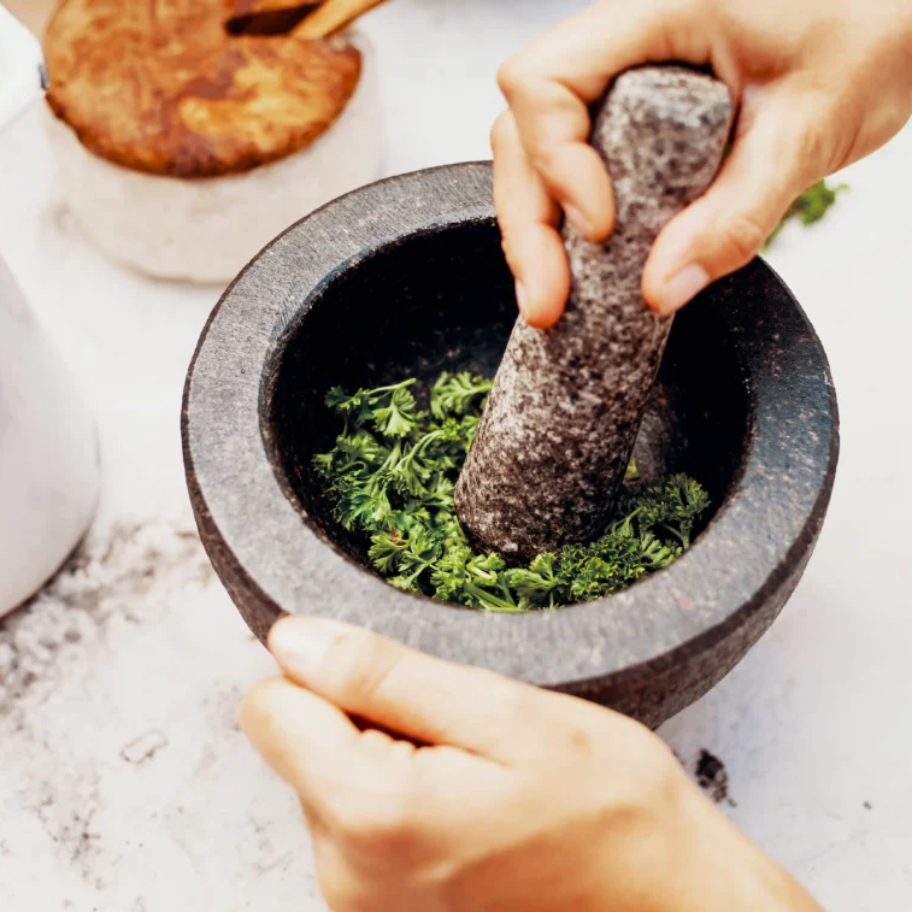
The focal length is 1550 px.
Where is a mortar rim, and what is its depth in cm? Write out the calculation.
Position in the image: (457, 630)
Edge pixels: (186, 384), (798, 562)
Size in pixels = sqrt((798 - 186)**2 + (562 - 384)**2) = 637 px
True size ~ 16.0 cm
Depth = focal length * true size / size in pixels = 1550 * 16.0 / 637 = 38.9 cm
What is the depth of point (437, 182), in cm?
44.9
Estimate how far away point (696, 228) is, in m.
0.36
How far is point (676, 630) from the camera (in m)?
0.37
